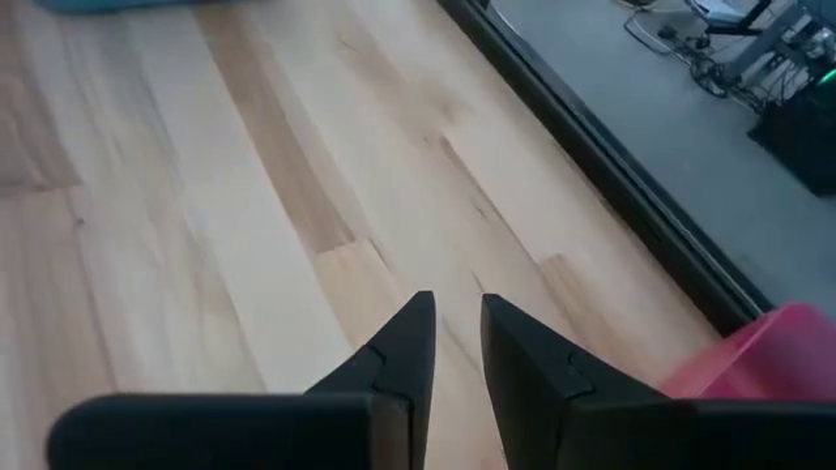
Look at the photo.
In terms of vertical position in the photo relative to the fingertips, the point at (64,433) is further down.
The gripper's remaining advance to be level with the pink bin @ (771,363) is 7.1 centimeters.
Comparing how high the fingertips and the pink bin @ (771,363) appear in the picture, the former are higher.
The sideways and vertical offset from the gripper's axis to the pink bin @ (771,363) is 15.7 centimeters to the right and 7.0 centimeters down.
